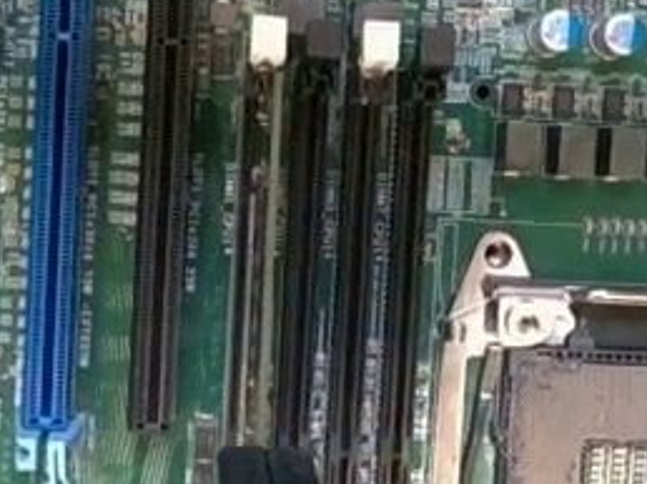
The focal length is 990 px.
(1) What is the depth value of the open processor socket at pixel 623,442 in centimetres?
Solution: 21.1 centimetres
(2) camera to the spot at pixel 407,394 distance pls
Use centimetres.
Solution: 20.4 centimetres
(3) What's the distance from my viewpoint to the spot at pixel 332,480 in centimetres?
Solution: 20.3 centimetres
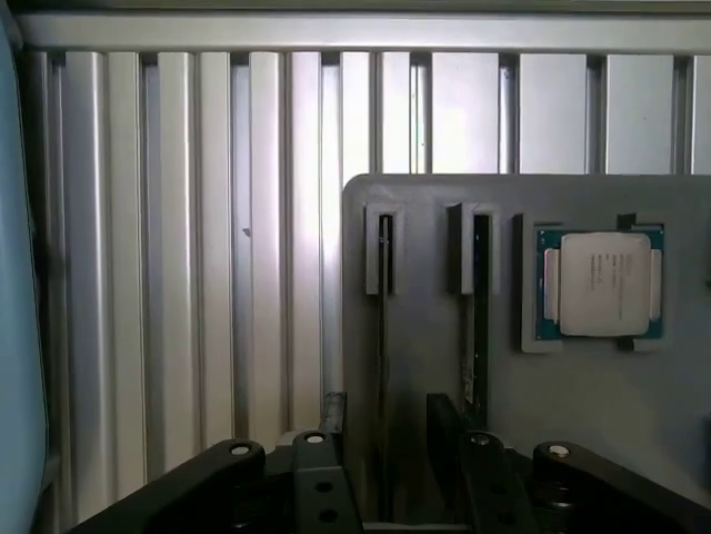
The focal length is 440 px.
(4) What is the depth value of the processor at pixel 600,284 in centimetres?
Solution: 17.6 centimetres
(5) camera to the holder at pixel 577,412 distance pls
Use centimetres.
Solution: 19.1 centimetres
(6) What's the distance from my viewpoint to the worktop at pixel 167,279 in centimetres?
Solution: 19.5 centimetres
